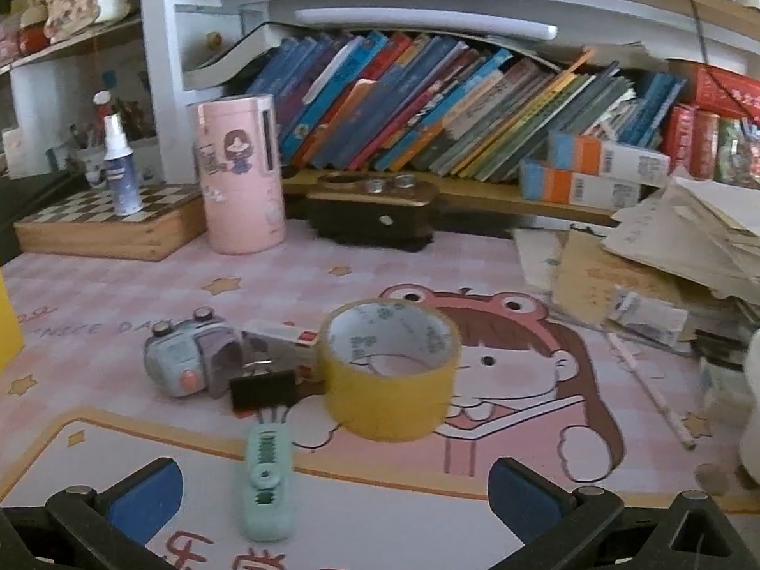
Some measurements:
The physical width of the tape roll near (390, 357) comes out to 7.1 cm.
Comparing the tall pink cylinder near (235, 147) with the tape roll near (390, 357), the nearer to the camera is the tape roll.
